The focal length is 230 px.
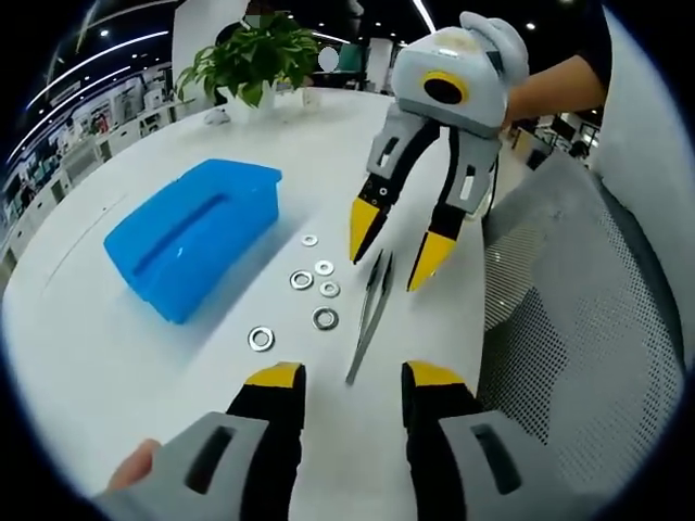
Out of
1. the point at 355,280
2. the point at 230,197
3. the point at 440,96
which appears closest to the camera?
the point at 440,96

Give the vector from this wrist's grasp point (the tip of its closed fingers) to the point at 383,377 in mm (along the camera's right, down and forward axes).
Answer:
(18, 18, 24)

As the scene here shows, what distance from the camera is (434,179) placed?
356 millimetres

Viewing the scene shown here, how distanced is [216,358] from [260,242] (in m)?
0.119

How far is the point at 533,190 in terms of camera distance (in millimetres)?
221

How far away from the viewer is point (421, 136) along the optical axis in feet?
0.482

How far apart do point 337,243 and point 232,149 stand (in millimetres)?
350

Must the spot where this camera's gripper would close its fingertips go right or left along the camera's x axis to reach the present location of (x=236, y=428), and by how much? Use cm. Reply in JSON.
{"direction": "left", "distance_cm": 4.1}

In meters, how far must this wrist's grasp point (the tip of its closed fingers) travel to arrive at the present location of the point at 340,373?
0.030

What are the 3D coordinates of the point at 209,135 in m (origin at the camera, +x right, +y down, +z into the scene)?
(-0.387, -0.345, 0.461)

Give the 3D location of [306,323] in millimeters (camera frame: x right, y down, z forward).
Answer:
(-33, 45, 161)

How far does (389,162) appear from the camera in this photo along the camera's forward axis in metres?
0.156

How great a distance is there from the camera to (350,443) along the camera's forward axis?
107 mm

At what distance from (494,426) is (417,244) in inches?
7.91

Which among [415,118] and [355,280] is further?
[355,280]

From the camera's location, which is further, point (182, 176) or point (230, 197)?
point (230, 197)

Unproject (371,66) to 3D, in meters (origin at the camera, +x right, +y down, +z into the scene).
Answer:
(0.546, -5.448, 4.647)

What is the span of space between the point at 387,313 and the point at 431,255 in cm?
5.7

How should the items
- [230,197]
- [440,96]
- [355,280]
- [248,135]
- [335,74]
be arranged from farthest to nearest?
[335,74], [248,135], [230,197], [355,280], [440,96]

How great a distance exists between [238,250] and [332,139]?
35.7 centimetres

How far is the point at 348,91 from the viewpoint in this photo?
3.956ft

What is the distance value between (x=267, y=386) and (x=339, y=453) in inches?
2.77

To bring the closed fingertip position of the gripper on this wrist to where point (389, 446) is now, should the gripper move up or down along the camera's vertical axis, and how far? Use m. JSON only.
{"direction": "down", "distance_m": 0.055}

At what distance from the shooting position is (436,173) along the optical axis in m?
0.377

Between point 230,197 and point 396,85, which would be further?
point 230,197

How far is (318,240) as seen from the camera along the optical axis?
8.74 inches

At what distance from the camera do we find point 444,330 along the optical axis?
6.60 inches
